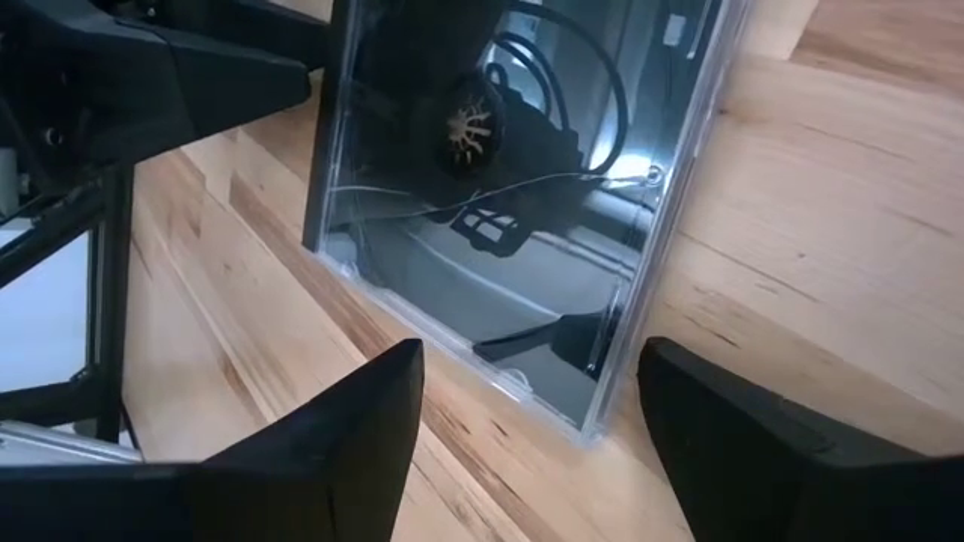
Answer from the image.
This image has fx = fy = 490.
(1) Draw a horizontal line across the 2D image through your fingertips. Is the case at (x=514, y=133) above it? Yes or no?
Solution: yes
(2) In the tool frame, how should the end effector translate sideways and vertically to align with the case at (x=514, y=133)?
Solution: 0.005 m left, then 0.045 m up
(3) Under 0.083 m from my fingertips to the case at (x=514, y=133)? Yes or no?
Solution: yes
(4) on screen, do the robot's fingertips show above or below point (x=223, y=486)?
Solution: above
